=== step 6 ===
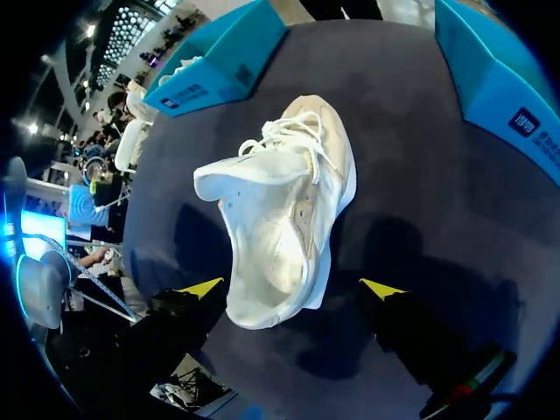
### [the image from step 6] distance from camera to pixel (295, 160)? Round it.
I'd say 14 centimeters.

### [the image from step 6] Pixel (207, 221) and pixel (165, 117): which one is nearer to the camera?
Should be pixel (207, 221).

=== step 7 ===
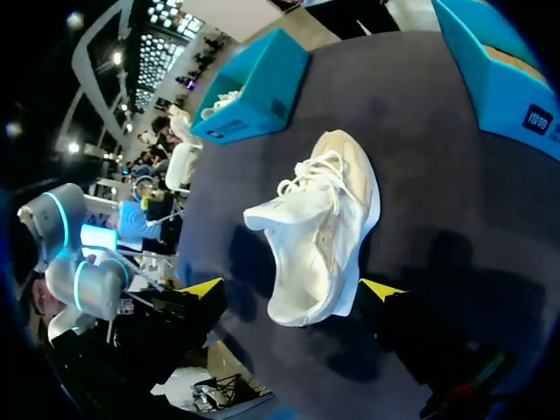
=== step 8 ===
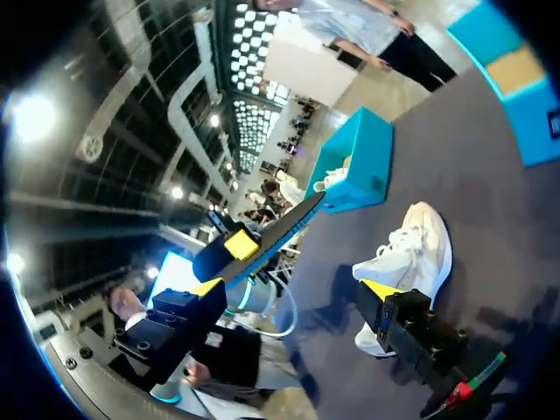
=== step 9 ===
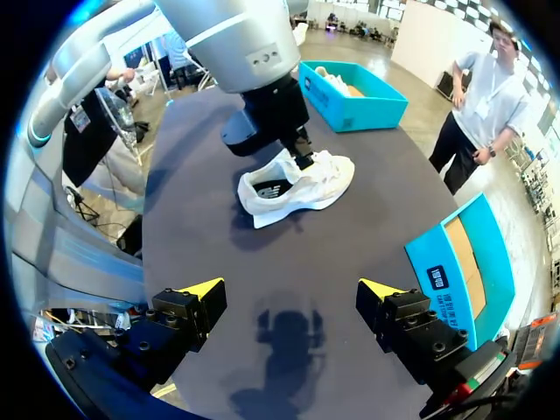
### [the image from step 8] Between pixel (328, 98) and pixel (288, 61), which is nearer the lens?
It looks like pixel (288, 61) is nearer.

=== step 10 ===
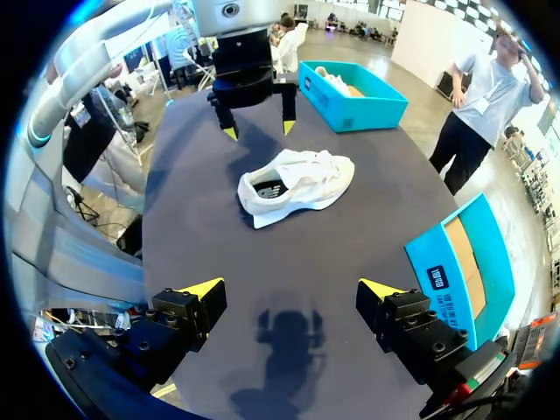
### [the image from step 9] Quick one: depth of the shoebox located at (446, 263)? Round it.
Roughly 26 centimeters from the viewpoint.

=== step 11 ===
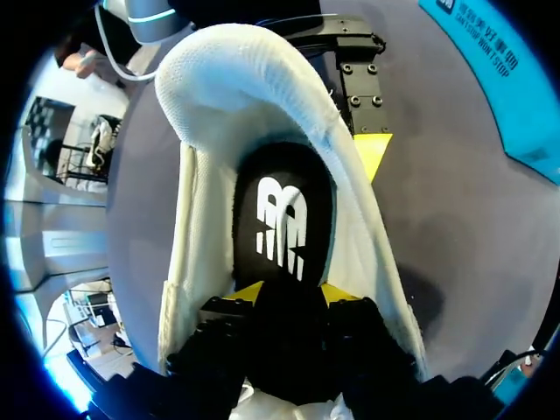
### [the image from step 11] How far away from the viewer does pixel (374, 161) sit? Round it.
Depth: 8 centimeters.

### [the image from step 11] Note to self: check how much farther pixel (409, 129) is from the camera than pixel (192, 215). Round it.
It's 5 centimeters farther away.

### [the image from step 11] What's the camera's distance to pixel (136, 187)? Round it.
Looks like 19 centimeters.

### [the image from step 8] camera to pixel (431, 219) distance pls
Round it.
I'd say 26 centimeters.

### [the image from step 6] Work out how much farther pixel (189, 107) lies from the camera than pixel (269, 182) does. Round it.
28 centimeters, approximately.

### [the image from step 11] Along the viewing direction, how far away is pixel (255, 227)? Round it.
It's about 11 centimeters away.

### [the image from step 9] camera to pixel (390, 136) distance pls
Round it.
Maybe 57 centimeters.

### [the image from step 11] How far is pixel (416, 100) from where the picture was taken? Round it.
About 12 centimeters.

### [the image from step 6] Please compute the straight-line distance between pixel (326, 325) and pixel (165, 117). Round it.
My estimate is 79 centimeters.

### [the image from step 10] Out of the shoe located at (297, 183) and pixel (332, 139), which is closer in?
It's the shoe located at (297, 183).

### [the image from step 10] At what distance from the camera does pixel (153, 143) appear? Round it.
About 164 centimeters from the camera.

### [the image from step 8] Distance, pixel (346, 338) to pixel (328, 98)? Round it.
It comes to 621 centimeters.

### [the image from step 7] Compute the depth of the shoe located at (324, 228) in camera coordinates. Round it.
Approximately 18 centimeters.

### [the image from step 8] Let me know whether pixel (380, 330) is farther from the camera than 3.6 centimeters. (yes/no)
Yes

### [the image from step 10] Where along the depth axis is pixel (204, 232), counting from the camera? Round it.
That's 40 centimeters.

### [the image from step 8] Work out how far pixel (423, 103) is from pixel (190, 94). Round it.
Straight line: 632 centimeters.

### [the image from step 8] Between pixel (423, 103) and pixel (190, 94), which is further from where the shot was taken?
Looks like pixel (190, 94).

